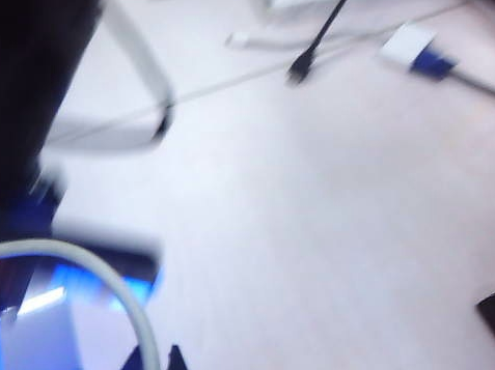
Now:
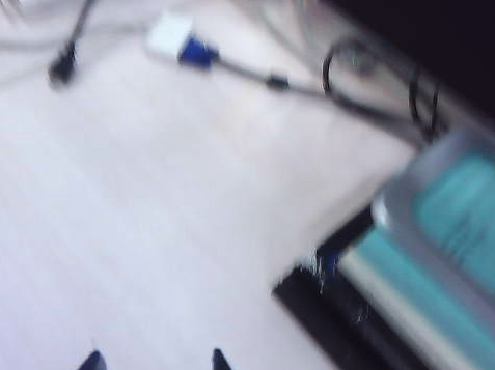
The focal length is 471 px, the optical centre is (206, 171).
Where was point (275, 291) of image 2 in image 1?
[478, 306]
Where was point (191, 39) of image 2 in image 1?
[428, 51]
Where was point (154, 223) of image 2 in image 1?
[363, 214]
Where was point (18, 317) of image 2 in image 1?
[239, 262]
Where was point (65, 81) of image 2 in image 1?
[301, 80]
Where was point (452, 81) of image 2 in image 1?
out of view
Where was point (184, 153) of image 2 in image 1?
[403, 157]
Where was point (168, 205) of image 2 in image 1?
[380, 201]
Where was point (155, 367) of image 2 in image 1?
[347, 336]
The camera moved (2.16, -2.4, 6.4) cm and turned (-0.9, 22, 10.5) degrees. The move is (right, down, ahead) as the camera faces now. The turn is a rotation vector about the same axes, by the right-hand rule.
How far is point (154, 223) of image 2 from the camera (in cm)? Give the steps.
Same point in image 1: (363, 214)
Lens distortion: small
With the camera's turn undone = (363, 214) rotated by (0.9, -22, -10.5) degrees = (182, 193)
Parallax in y = 193 - 223 = -30 px
Pixels from centre = 193 - 171 = 22 px
Depth = (focal length × move down - pixels from centre × move ahead) / parallax = (471 × (-2.4) - 22 × 6.4) / (-30) = (-1130.4 - 140.8) / (-30) = -1271.2 / (-30) = 42.4 cm
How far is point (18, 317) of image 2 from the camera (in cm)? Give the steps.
Same point in image 1: (239, 262)
Lens distortion: small
With the camera's turn undone = (239, 262) rotated by (0.9, -22, -10.5) degrees = (71, 267)
Parallax in x = 71 - 18 = 53 px
Pixels from centre = 71 - 206 = -135 px
Depth = (focal length × move right - pixels from centre × move ahead) / parallax = (471 × 2.16 - (-135) × 6.4) / 53 = (1017.36 - (-864)) / 53 = 1881.36 / 53 = 35.5 cm
